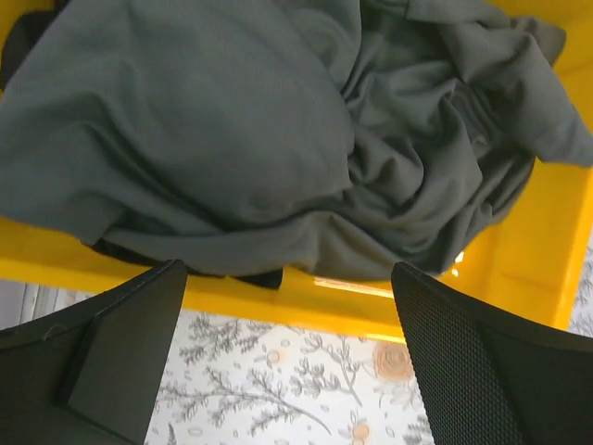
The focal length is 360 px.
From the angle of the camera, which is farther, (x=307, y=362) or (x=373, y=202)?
(x=307, y=362)

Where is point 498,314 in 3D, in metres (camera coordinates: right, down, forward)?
(0.052, 0.022, 0.090)

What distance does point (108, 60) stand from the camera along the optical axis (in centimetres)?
15.2

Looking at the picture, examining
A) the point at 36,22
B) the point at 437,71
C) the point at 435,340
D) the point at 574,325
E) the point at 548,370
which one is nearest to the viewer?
the point at 548,370

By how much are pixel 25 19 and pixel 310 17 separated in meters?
0.15

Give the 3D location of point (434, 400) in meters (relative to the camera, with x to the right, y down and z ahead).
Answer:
(0.042, 0.051, 0.105)

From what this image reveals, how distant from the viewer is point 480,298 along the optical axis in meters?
0.28

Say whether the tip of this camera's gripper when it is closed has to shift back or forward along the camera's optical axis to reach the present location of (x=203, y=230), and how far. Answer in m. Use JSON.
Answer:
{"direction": "forward", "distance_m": 0.041}

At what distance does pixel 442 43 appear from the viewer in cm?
22.4

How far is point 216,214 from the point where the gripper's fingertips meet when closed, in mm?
59

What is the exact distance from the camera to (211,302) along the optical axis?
205 millimetres

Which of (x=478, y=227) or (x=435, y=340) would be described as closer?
(x=435, y=340)

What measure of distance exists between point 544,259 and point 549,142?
0.07m

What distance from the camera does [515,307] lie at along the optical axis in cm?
25.1

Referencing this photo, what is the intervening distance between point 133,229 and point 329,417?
207mm

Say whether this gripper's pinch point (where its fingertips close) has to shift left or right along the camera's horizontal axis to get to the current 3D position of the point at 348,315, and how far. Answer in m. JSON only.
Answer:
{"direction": "right", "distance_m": 0.038}

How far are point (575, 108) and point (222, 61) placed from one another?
8.05 inches

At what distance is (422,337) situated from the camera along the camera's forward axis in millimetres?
115

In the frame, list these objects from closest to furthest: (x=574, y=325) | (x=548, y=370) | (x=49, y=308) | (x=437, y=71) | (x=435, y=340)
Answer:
(x=548, y=370)
(x=435, y=340)
(x=437, y=71)
(x=49, y=308)
(x=574, y=325)

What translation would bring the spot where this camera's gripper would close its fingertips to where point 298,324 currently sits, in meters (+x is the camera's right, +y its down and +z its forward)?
(0.007, 0.039, 0.062)

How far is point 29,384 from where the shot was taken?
0.206ft

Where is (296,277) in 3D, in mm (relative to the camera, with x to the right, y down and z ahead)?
(5, 36, 254)

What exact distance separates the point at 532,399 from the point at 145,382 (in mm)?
102

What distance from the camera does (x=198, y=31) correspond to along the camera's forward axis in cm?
15.3

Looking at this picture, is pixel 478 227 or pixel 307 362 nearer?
pixel 478 227

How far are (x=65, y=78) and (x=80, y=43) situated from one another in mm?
16

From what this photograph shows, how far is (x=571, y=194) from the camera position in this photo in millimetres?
226
